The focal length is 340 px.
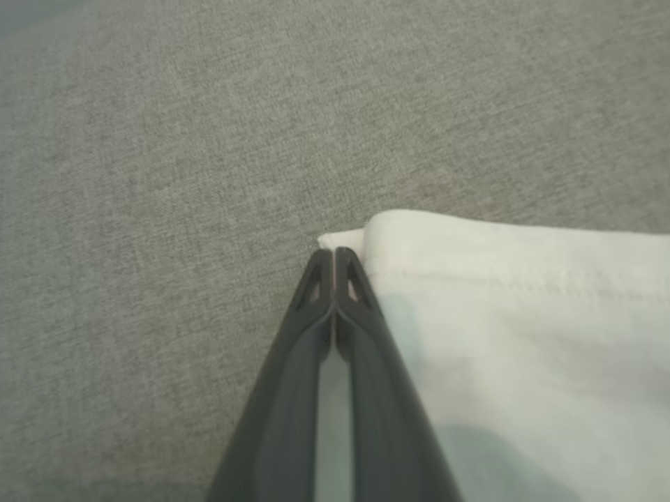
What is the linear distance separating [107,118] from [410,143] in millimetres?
106

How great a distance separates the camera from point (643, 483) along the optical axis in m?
0.078

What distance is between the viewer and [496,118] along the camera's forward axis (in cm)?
10.5

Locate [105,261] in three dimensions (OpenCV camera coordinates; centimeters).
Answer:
(-7.0, 0.3, 10.0)

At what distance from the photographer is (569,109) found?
0.343 feet

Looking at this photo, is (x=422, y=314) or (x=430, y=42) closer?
(x=422, y=314)

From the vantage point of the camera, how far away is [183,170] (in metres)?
0.106

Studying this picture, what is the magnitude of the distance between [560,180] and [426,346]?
6.2 centimetres

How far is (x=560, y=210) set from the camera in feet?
0.317

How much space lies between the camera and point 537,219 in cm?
9.6

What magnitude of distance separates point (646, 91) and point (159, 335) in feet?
0.546

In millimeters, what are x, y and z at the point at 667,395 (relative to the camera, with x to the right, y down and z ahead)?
(81, 35, 82)

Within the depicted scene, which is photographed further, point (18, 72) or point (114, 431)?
point (18, 72)

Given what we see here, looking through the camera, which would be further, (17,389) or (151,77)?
(151,77)

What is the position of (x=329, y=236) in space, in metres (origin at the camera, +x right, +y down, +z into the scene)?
(-0.002, -0.004, 0.098)

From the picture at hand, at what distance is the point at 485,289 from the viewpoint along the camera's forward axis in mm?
91

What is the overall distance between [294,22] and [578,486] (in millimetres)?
163

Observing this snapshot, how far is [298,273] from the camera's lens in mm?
96

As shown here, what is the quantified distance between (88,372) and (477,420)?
10.5cm

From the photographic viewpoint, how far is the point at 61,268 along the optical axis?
0.331 ft

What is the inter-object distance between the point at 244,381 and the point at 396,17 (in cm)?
13.0
